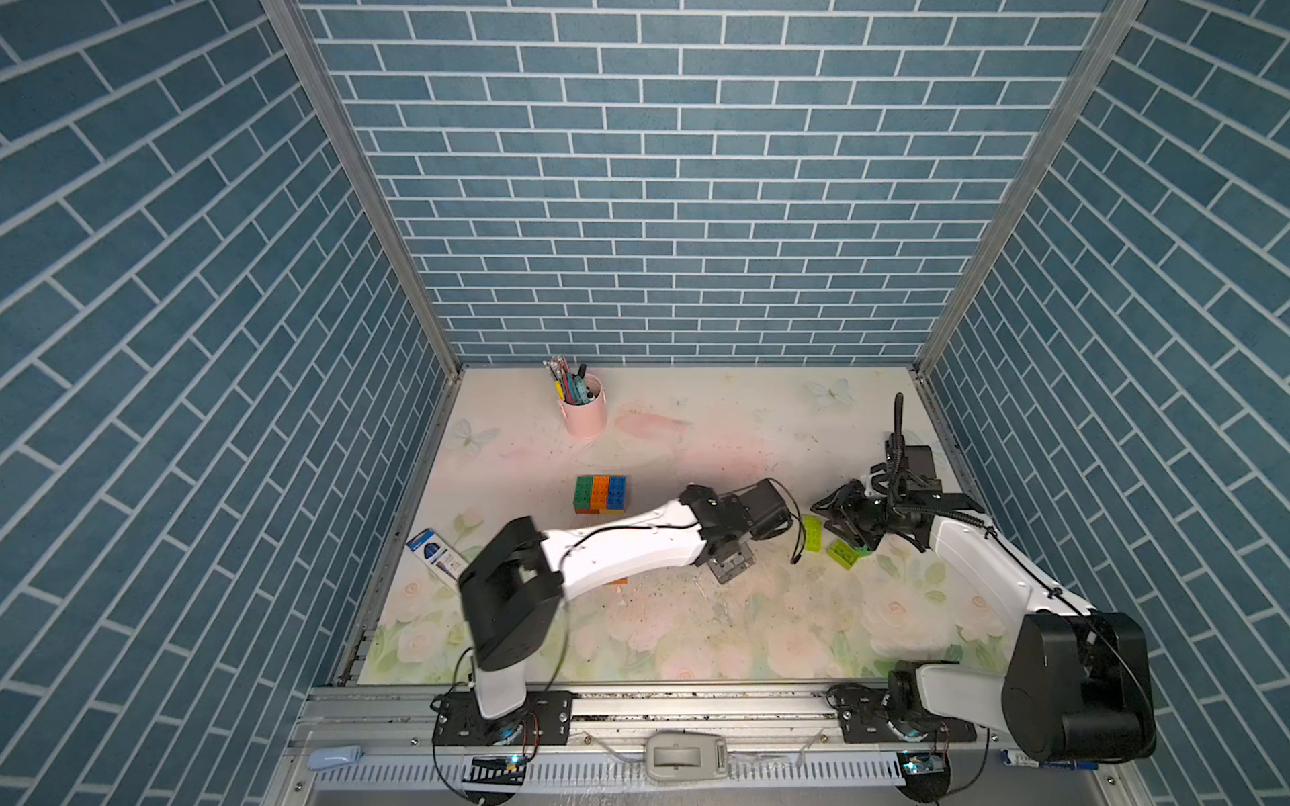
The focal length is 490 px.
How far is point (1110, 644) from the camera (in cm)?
42.4
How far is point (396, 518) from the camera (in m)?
1.02
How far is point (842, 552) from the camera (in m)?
0.91
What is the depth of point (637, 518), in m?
0.54
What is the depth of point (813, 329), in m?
1.19
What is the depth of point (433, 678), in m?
0.79
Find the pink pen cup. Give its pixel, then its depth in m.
(582, 401), 1.041 m
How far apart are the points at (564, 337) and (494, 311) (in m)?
0.17
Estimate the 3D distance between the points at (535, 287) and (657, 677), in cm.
81.1
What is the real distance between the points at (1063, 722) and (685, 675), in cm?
51.3
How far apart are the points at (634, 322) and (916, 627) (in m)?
0.83
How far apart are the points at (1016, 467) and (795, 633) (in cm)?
54.0
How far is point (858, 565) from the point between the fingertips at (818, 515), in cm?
13.4
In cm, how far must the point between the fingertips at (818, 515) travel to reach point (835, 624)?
18.4
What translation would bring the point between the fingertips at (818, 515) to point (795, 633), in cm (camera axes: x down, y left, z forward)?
19.3, 5.0, -3.7
